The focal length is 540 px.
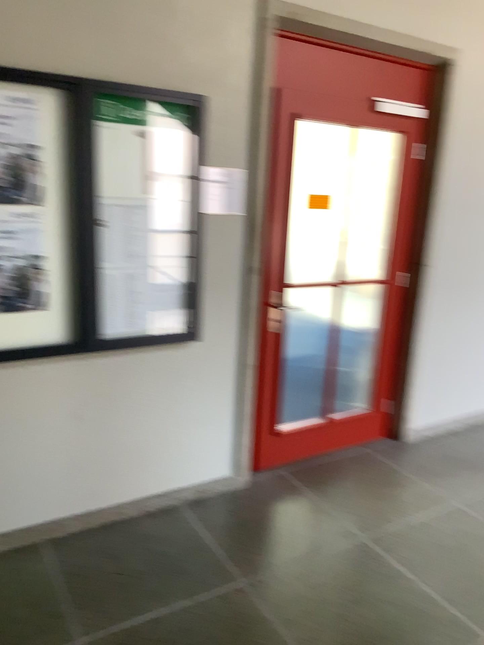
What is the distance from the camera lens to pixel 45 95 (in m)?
2.05

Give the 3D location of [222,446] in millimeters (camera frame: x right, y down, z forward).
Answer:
(-106, 719, 2945)

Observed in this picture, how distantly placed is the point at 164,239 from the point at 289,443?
1.47 meters

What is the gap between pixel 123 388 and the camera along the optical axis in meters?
2.54

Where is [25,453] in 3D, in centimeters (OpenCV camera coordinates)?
(-96, 61, 237)

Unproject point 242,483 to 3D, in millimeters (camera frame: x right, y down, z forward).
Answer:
(5, 938, 2982)

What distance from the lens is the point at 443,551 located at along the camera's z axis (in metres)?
2.52

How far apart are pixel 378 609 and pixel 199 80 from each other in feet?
7.80

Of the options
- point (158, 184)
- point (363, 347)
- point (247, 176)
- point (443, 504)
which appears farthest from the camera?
point (363, 347)

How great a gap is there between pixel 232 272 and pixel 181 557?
1.38 metres

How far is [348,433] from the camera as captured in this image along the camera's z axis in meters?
3.46

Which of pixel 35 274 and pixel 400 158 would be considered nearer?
pixel 35 274

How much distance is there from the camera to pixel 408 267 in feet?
11.5

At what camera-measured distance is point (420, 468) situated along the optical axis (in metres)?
3.29

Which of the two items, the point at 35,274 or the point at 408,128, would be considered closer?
the point at 35,274

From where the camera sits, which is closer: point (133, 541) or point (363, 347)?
point (133, 541)

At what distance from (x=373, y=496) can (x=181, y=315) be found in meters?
1.45

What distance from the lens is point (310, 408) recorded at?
343 centimetres

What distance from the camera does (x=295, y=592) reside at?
2207mm

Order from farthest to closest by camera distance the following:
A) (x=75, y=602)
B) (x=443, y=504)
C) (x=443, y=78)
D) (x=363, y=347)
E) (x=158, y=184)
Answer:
1. (x=363, y=347)
2. (x=443, y=78)
3. (x=443, y=504)
4. (x=158, y=184)
5. (x=75, y=602)

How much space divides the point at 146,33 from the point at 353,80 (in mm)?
1215

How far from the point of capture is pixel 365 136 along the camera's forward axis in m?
3.16

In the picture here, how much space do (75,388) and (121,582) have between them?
839 mm
